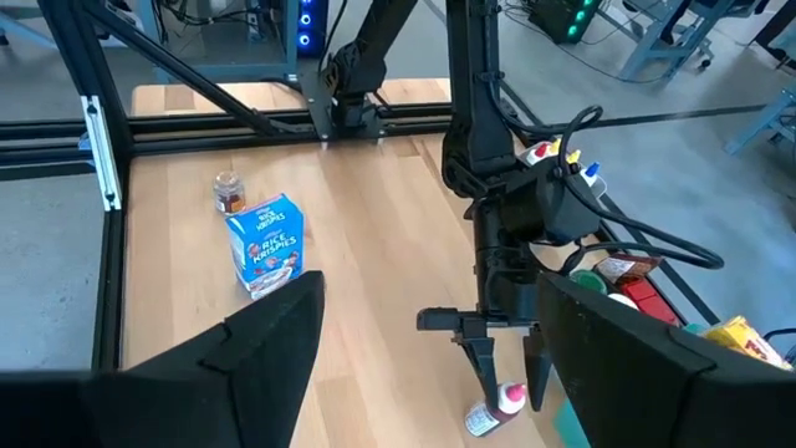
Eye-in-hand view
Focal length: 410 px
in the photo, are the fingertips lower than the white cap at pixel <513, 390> No.
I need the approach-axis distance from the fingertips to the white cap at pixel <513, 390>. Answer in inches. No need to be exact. 8 in from the fingertips.
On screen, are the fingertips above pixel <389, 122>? No.
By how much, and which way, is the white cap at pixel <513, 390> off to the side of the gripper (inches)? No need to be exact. About 4 in to the right.
